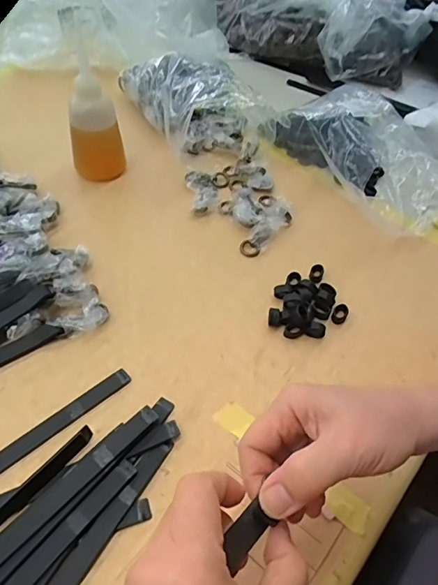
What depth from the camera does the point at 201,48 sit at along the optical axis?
687mm

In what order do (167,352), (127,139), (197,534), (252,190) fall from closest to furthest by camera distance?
(197,534) < (167,352) < (252,190) < (127,139)

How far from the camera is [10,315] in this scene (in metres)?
0.414

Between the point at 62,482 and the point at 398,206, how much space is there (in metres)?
0.492

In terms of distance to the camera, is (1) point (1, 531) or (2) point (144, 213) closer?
(1) point (1, 531)

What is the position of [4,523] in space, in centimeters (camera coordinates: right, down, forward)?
(-15.9, 17.1, 32.2)

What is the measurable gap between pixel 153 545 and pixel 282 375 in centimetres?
22.9

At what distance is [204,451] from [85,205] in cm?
34.4

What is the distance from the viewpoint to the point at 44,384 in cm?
39.3

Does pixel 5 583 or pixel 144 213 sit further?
pixel 144 213

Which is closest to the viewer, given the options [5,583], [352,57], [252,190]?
[5,583]

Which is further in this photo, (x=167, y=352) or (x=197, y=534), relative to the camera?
(x=167, y=352)

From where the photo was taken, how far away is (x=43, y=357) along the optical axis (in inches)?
16.16

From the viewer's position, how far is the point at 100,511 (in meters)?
0.326

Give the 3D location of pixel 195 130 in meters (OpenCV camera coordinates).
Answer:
(-0.033, -0.230, 0.619)

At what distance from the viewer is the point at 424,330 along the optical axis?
0.449m

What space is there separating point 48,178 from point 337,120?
14.97 inches

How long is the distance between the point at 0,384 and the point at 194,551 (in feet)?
0.893

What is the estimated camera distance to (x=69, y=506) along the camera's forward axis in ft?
1.061

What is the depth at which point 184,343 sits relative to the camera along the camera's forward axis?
43.2 cm

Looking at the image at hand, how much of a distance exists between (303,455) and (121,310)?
269 millimetres

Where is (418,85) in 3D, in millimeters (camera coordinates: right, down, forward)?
(358, -372, 784)

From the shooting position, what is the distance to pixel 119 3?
729mm
